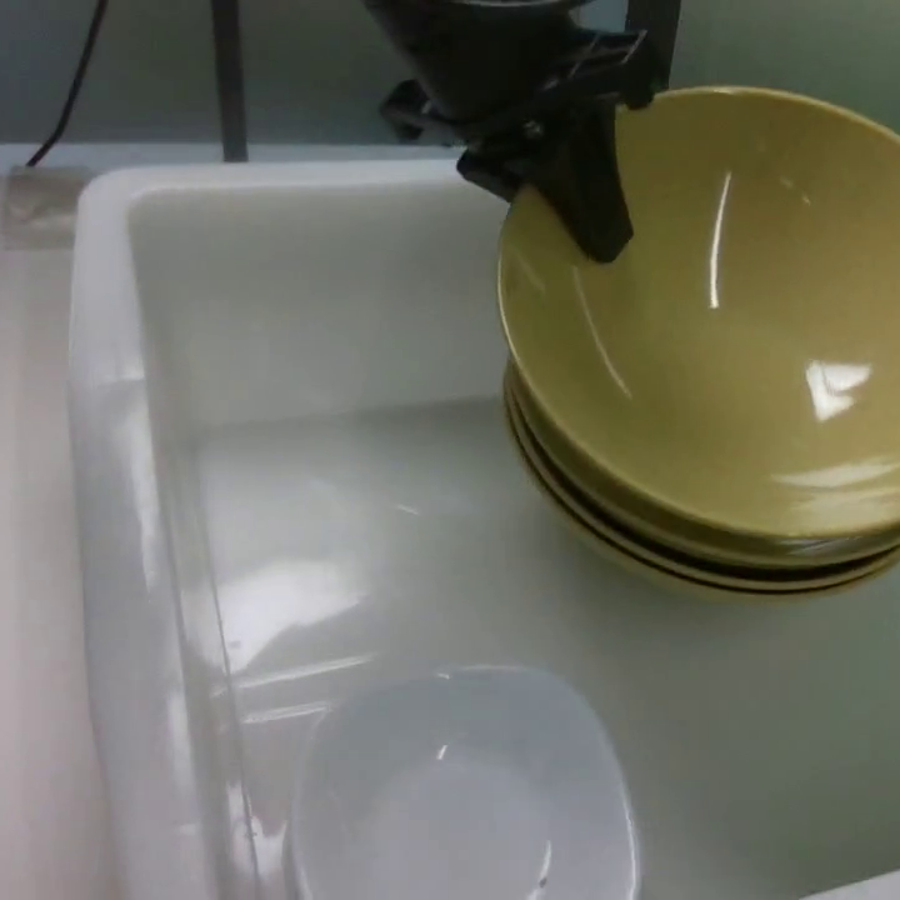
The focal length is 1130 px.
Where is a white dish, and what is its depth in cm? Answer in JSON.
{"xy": [458, 791], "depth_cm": 45.1}
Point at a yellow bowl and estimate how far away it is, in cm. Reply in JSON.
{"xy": [780, 366], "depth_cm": 55.6}
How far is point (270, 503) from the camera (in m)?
0.576
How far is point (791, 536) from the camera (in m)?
0.458
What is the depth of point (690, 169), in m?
0.546
